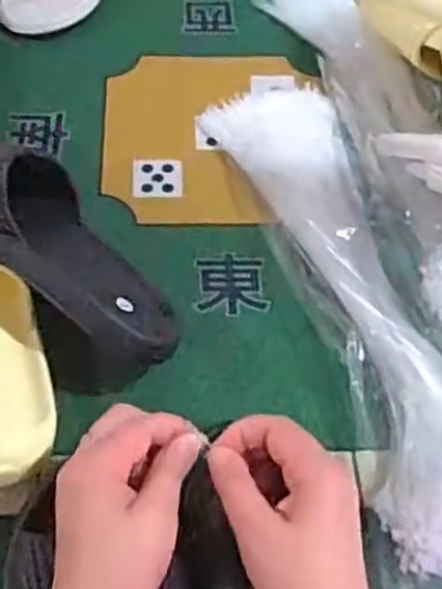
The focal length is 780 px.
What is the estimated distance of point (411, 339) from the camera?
1.948 ft

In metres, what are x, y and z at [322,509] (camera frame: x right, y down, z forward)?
(0.053, 0.112, 0.433)

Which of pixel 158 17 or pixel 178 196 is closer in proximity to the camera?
pixel 178 196

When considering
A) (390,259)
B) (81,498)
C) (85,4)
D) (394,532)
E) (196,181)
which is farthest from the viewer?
(85,4)

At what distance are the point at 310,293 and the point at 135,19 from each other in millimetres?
384

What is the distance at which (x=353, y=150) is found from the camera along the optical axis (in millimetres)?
686

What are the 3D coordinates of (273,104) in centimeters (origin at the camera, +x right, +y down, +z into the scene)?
(4.9, -17.9, 71.9)

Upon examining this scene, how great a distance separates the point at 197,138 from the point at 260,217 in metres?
0.11

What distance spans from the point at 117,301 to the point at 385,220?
0.787ft

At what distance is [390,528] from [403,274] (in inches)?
7.81

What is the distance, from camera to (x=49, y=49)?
77.1 centimetres

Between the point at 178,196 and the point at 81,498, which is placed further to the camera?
the point at 178,196

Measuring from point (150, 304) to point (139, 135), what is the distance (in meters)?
0.22

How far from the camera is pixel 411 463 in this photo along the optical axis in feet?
1.77

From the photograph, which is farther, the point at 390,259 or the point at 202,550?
the point at 390,259

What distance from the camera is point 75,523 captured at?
1.410 feet

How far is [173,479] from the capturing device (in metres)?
0.45

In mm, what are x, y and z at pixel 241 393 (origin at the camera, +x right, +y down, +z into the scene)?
(14, 71, 584)

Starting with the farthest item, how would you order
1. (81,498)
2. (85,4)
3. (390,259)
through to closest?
(85,4), (390,259), (81,498)

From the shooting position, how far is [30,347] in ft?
1.86

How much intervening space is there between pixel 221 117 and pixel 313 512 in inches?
16.02

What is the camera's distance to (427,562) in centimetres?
50.9

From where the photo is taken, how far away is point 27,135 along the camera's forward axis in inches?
27.66
